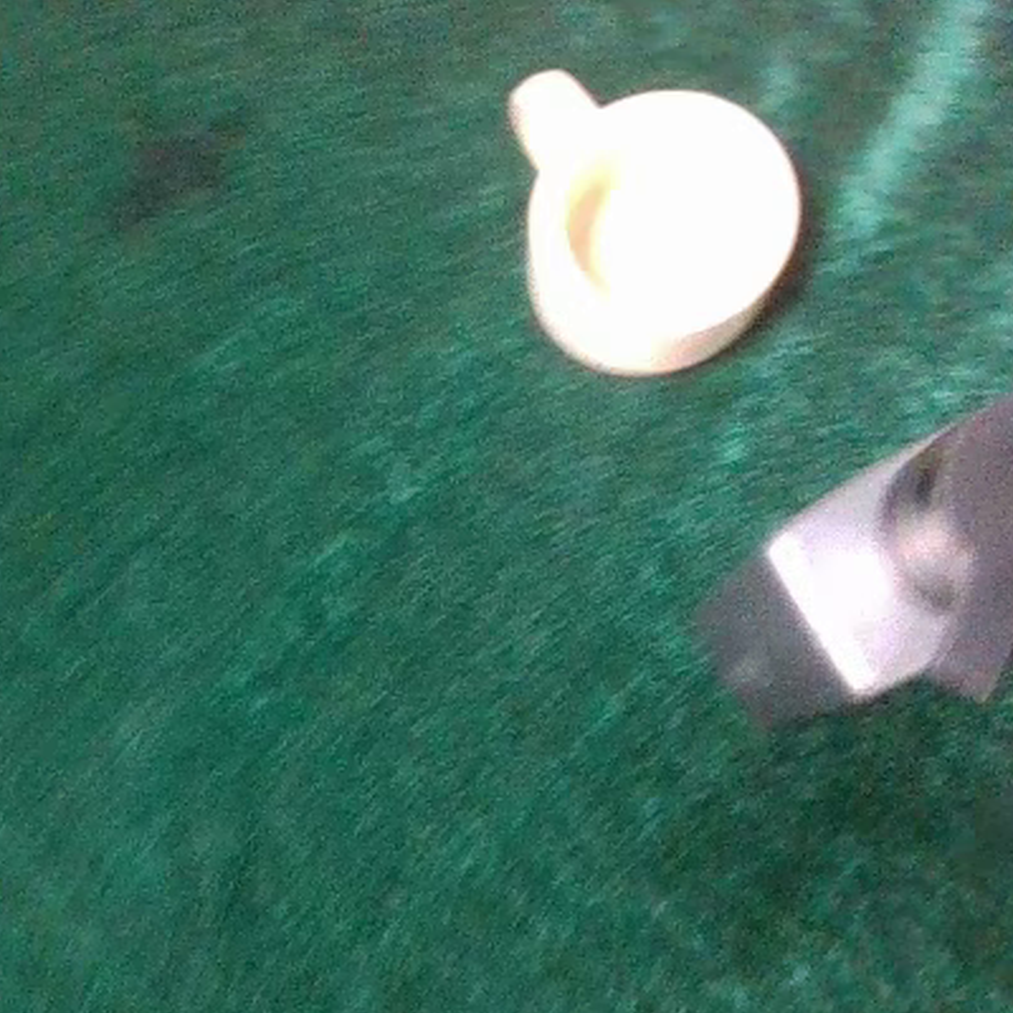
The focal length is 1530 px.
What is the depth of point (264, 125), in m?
0.400
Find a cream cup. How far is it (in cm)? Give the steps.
Location: (662, 224)
Opposite edges: (657, 92), (657, 373)
Apparent size = 373 − 92 = 281 px
Real size ≈ 6.4 cm
Distance = focal length × real size ÷ apparent size = 1530 × 6.4 ÷ 281 = 34.8 cm
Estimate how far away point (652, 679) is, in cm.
36.9
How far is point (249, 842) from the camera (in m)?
0.369
